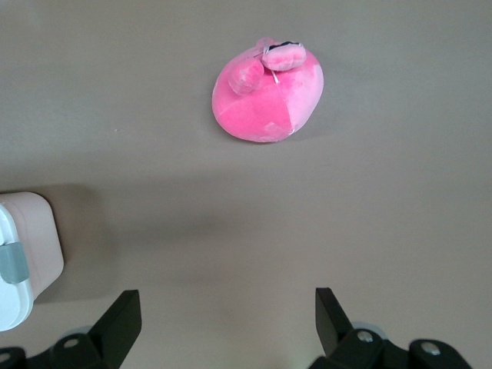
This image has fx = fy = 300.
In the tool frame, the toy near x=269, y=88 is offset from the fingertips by 4 centimeters right, 17 centimeters up and 28 centimeters forward.
